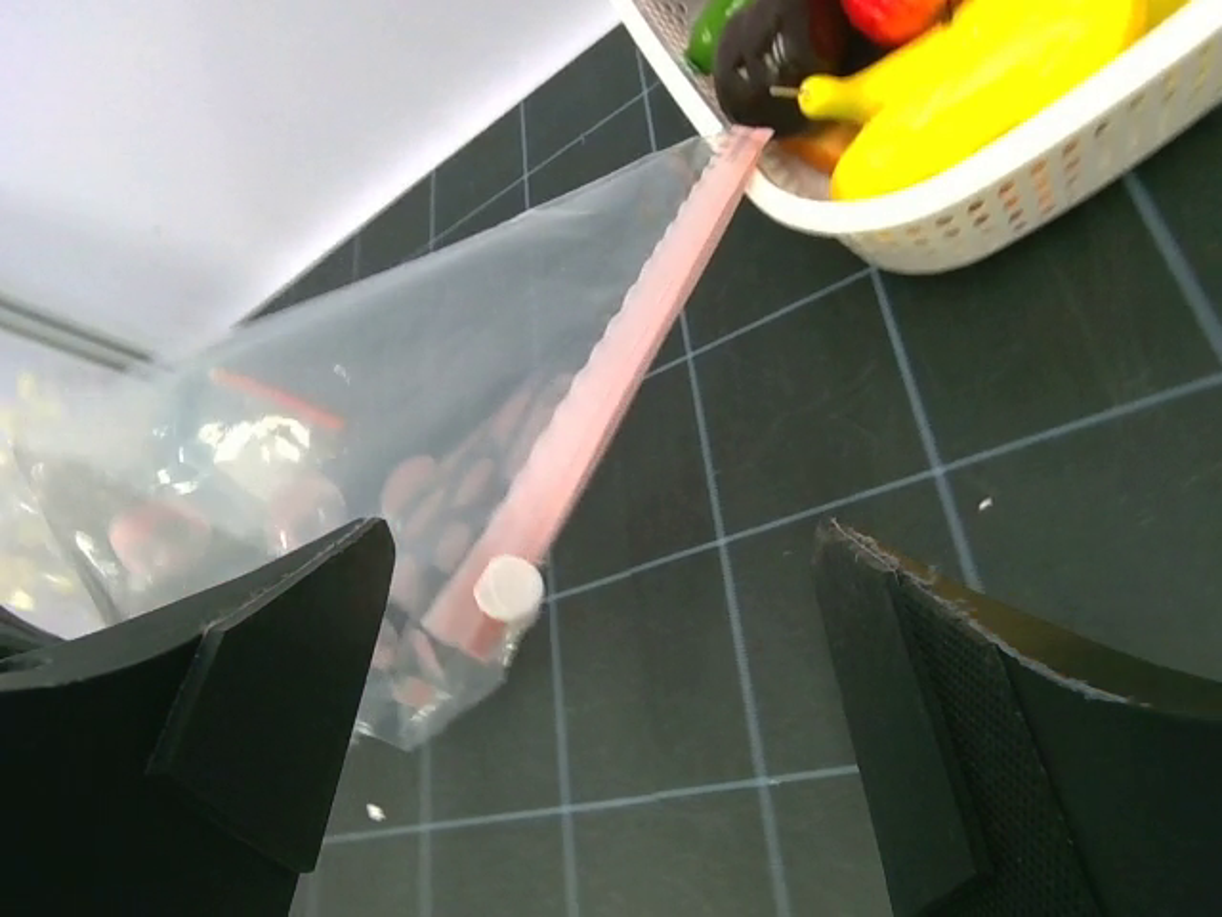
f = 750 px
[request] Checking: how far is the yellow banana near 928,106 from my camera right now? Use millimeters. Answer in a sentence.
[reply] I'd say 276 millimetres.
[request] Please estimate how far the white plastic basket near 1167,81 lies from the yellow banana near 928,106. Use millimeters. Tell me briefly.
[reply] Roughly 73 millimetres.
